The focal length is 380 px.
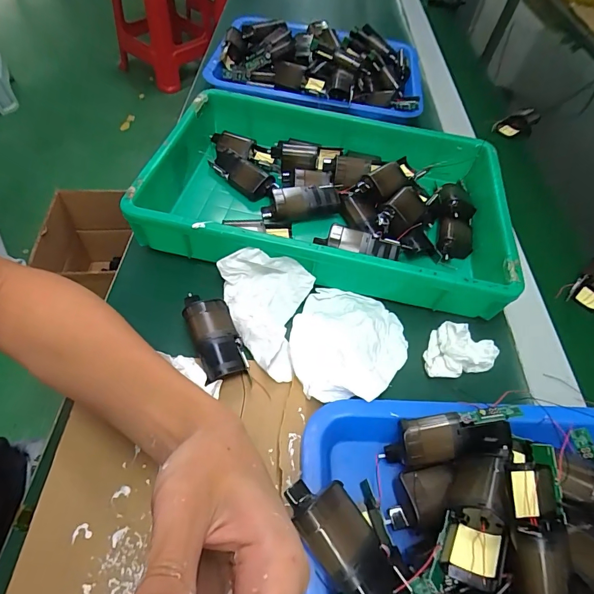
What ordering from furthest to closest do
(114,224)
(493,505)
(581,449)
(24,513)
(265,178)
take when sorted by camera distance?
(114,224) → (265,178) → (581,449) → (24,513) → (493,505)

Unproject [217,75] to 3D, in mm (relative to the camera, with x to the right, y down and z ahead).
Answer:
(-123, -343, 593)

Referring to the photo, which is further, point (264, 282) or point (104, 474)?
point (264, 282)

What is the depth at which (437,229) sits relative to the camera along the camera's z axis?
1.498 ft

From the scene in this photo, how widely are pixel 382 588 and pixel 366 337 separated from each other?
6.86 inches

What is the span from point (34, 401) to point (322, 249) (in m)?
1.099

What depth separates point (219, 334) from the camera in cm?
32.8

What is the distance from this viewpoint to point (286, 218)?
0.436 m

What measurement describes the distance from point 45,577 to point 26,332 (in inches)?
6.36

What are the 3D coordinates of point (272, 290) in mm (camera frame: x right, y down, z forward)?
(-24, -6, 366)

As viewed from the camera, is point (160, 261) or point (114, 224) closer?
point (160, 261)

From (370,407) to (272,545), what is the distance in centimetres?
16.0

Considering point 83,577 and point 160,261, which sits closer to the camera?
point 83,577

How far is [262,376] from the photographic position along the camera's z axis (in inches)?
12.91

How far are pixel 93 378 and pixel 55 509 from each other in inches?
3.61

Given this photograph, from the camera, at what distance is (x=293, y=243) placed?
0.341 meters

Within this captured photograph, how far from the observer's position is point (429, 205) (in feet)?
1.456

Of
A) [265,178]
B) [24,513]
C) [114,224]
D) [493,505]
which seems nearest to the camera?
[493,505]

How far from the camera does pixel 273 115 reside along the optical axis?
0.507 m

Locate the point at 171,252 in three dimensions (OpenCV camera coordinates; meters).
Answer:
(-0.131, -0.046, 0.401)

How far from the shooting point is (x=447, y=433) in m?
0.276

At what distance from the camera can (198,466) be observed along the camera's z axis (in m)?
0.172

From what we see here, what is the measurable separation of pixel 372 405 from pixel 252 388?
0.100 metres
